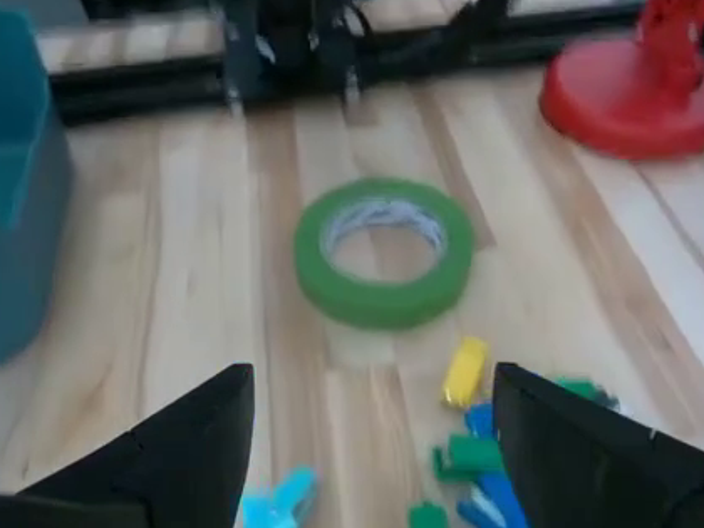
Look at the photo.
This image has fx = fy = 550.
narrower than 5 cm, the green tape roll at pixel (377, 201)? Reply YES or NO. NO
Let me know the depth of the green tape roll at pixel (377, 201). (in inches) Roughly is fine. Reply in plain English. The camera is separated from the green tape roll at pixel (377, 201) by 15 in.
